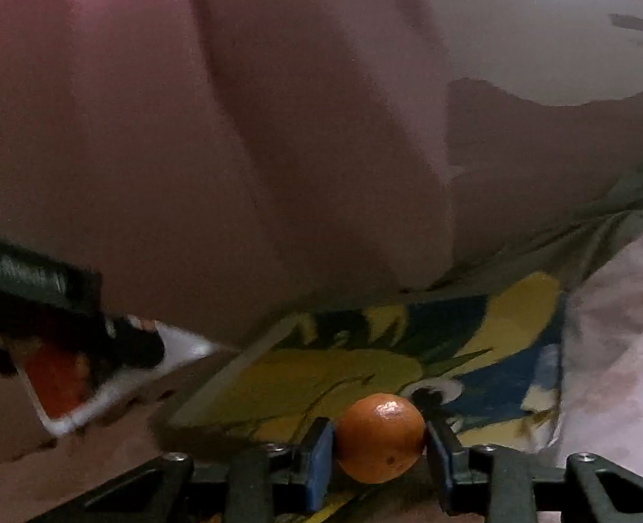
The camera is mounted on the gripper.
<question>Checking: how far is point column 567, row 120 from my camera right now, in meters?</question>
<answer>0.525 m, roughly.</answer>
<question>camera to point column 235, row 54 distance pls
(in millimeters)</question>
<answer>I'd say 419 mm.</answer>
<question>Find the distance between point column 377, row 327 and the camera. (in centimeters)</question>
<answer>51.1 cm from the camera.</answer>
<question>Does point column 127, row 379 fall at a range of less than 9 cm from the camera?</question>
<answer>no</answer>
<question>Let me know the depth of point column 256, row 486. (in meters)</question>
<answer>About 0.077 m.</answer>
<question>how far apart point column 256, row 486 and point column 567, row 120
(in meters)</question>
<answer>Around 0.610 m.</answer>
